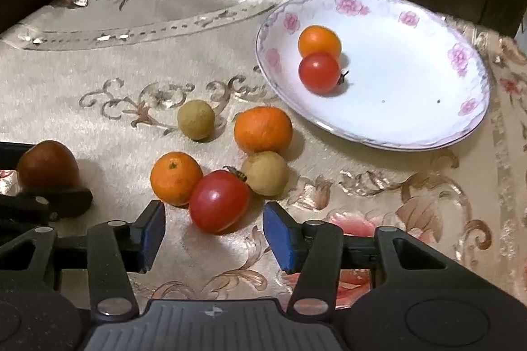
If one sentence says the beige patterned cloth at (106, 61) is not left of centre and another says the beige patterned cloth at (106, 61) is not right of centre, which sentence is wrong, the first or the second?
the first
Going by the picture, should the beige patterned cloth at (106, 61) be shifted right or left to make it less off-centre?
right
